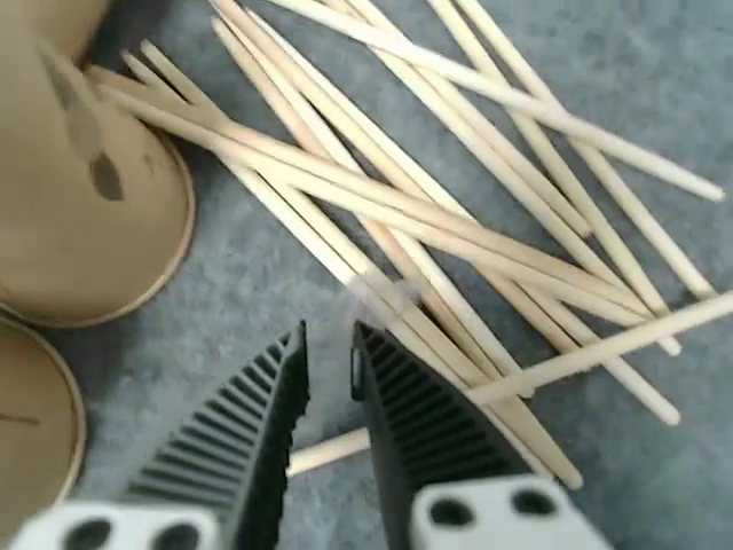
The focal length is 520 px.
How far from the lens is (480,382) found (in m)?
0.165

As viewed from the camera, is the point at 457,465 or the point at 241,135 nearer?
the point at 457,465

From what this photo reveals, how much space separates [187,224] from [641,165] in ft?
0.520

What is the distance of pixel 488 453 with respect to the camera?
0.091m

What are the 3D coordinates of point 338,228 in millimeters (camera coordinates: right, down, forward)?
(-7, -15, 178)

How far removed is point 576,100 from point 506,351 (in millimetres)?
94

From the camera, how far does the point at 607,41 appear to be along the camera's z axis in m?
0.191

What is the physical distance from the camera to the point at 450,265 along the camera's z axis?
0.173m

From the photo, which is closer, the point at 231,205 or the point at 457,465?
the point at 457,465

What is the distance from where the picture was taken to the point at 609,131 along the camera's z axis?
18.3cm

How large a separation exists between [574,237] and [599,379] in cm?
4.6

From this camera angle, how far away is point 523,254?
6.62 inches

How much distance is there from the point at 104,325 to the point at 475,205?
0.135 m

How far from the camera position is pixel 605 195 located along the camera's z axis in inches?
7.05

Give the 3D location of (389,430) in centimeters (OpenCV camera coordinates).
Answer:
(0.6, 3.0, 9.7)

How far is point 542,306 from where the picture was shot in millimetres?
165
